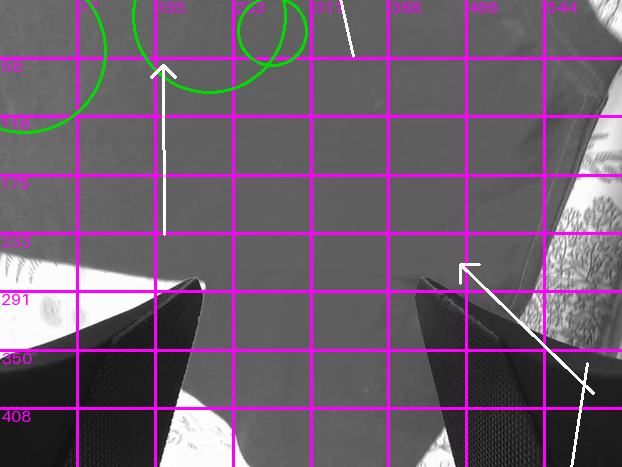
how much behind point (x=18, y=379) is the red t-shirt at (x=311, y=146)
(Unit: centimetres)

19.7 centimetres

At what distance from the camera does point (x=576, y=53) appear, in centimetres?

19.5 centimetres

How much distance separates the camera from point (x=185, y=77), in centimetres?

29.2 centimetres

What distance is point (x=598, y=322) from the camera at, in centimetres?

19.6 centimetres

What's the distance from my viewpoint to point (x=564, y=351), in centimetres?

7.8 centimetres

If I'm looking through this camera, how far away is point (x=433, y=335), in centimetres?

12.8 centimetres

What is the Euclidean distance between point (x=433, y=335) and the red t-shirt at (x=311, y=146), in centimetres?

16.3 centimetres

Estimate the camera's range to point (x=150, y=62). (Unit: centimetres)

30.5 centimetres

